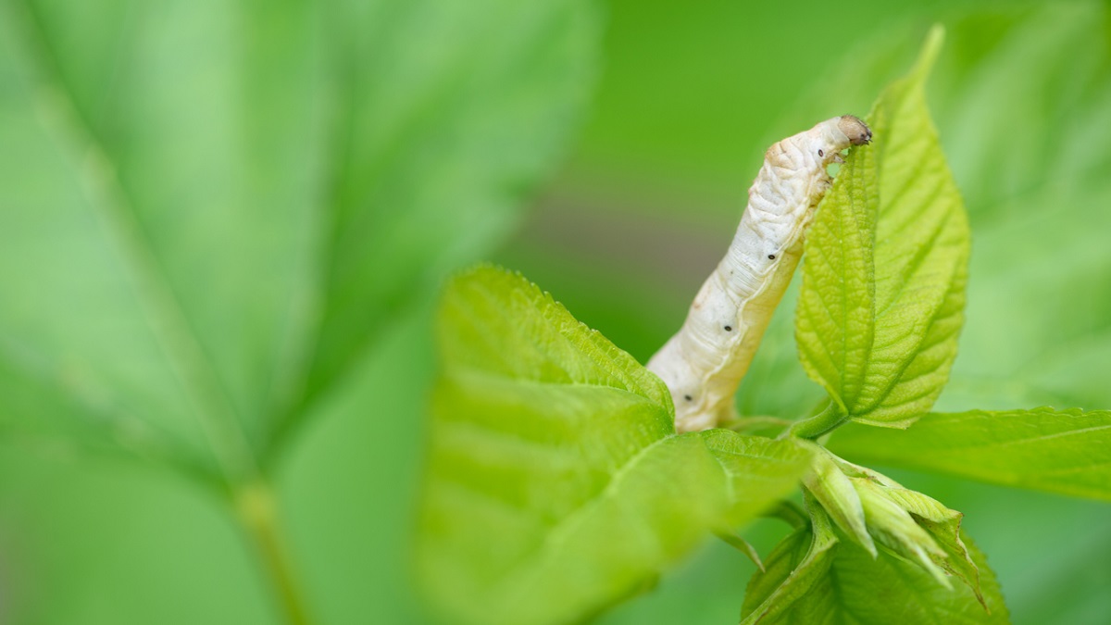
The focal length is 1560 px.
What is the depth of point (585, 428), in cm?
19.4
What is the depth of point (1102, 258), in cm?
30.2
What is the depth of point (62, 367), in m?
0.304
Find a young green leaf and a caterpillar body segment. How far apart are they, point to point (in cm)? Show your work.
Young green leaf: pixel (885, 269), depth ≈ 21.5 cm
Caterpillar body segment: pixel (750, 275), depth ≈ 24.0 cm
Difference in the image plane ≈ 1.6 cm
Depth difference = 24.0 - 21.5 = 2.5 cm
Distance = √(difference in the image plane² + depth difference²) = √(1.6² + 2.5²) = 3.0 cm
